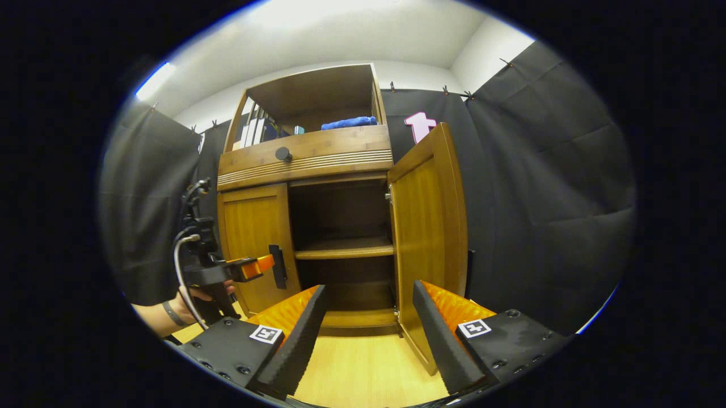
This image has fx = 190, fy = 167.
Question: Where in the image do you see the wooden double-door shoe cabinet, and how far from the camera (in millimetres)?
Answer: (307,165), 484 mm

